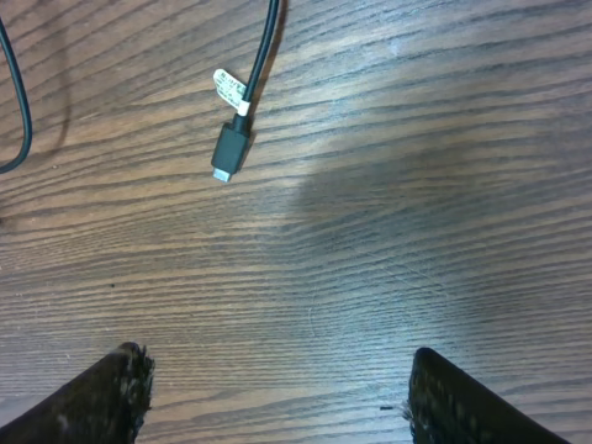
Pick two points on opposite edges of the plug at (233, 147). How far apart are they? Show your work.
Physical span ≈ 1.3 cm
Edges: (217, 143), (246, 152)
Span in the image = √((246 - 217)² + (152 - 143)²) = 30 px
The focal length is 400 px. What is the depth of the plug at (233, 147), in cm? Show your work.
Depth = focal length × physical span / span in the image = 400 × 1.3 / 30 = 17.3 cm
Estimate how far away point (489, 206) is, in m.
0.162
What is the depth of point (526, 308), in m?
0.170
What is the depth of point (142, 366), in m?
0.088
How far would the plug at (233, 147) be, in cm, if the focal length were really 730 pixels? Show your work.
Depth = focal length × physical span / span in the image = 730 × 1.3 / 30 = 31.6 cm
